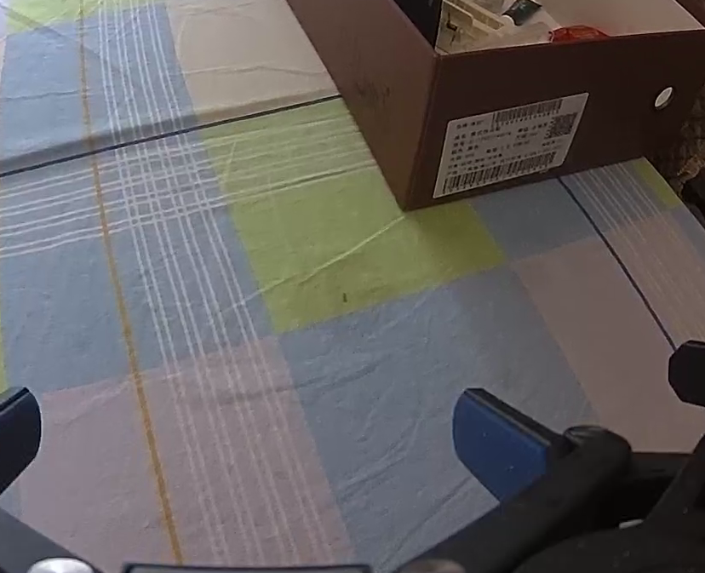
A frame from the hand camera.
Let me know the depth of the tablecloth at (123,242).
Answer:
35.4 cm
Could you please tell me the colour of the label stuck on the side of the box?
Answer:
White with black print
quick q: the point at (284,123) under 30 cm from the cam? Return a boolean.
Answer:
False
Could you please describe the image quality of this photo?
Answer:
The photo is slightly soft and grainy, though the main objects are still clear.
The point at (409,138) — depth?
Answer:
35.0 cm
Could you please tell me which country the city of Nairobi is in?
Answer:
Kenya
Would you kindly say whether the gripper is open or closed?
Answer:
The gripper is open, with its fingers spread wide apart.
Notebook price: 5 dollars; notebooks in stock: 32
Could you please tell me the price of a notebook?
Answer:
The price of a notebook is 5 dollars.
